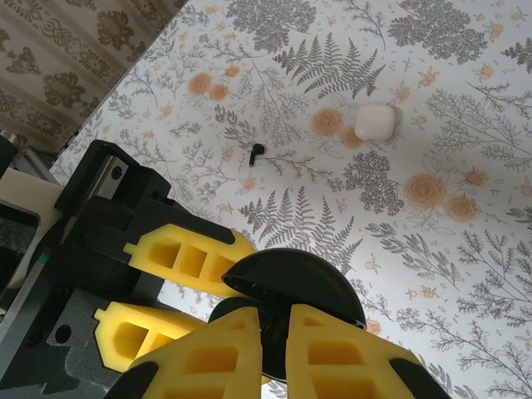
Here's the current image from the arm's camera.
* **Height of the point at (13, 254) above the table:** 29.5 cm.
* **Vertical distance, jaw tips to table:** 28.9 cm.
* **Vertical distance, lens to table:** 38.4 cm.
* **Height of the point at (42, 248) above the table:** 29.5 cm.
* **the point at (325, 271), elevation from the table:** 28.2 cm.
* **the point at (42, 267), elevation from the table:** 29.7 cm.
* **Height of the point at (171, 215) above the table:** 28.3 cm.
